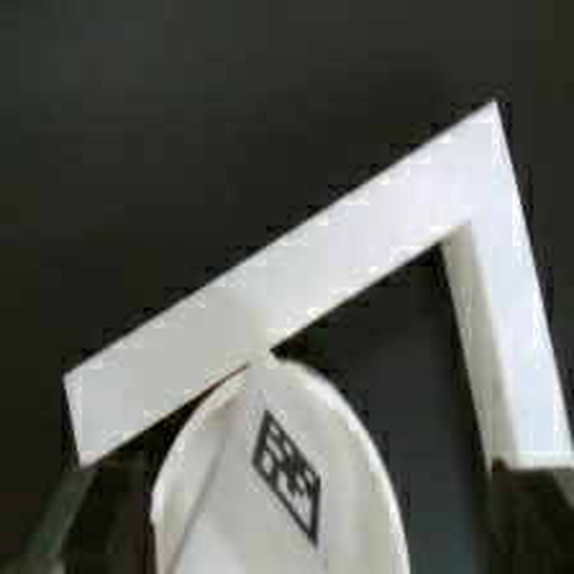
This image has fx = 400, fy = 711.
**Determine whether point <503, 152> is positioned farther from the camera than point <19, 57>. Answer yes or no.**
No

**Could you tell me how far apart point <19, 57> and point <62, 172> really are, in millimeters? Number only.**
35

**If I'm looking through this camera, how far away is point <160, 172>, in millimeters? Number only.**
179

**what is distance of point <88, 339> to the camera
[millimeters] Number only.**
176

